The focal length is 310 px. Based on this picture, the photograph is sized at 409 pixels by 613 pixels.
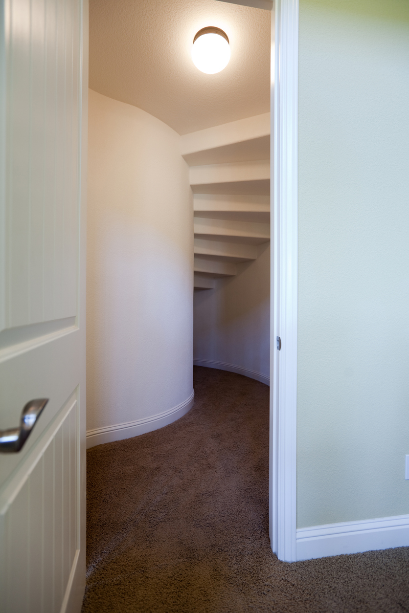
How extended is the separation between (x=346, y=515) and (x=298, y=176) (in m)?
1.45

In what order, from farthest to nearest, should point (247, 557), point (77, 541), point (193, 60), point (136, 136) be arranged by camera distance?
point (136, 136)
point (193, 60)
point (247, 557)
point (77, 541)

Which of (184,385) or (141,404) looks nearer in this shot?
(141,404)

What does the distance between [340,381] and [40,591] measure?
3.87ft

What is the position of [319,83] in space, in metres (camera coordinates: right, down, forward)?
(0.48, -0.93, 1.30)

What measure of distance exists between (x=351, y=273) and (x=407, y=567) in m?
1.20

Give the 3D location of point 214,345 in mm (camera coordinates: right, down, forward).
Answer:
(174, 685, 5434)

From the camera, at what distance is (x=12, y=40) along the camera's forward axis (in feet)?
1.66

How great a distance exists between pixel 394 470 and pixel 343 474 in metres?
0.25

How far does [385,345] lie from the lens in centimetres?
137

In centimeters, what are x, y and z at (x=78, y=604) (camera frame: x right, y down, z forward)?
(-41, 98, 102)

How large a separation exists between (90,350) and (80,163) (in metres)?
1.54

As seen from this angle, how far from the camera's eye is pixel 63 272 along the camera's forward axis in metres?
0.84

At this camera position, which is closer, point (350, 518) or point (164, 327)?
point (350, 518)

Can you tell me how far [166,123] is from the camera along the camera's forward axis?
2689 millimetres

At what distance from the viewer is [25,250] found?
22.5 inches

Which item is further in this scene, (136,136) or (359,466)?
(136,136)

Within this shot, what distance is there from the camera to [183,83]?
2193 mm

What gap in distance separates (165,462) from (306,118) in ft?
6.90

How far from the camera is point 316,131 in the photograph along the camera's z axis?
130cm

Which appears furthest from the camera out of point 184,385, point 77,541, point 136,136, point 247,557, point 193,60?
point 184,385

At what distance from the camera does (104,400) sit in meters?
2.32

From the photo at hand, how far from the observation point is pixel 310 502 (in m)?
1.31
